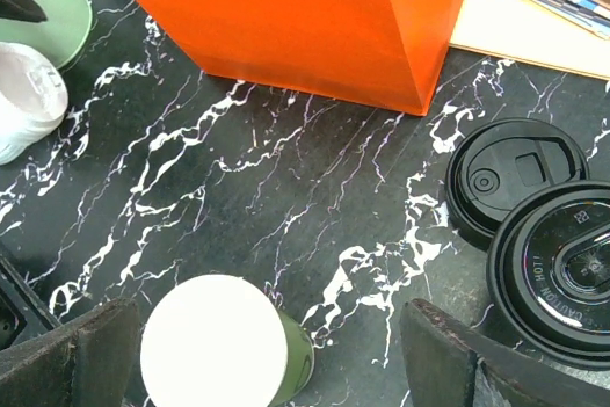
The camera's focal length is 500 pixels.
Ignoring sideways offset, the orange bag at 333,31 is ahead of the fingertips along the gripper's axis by 0.214 m.
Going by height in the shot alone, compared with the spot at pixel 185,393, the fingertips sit higher.
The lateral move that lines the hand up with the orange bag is 0.036 m to the right.
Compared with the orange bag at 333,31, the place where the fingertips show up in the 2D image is lower.
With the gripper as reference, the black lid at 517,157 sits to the right.
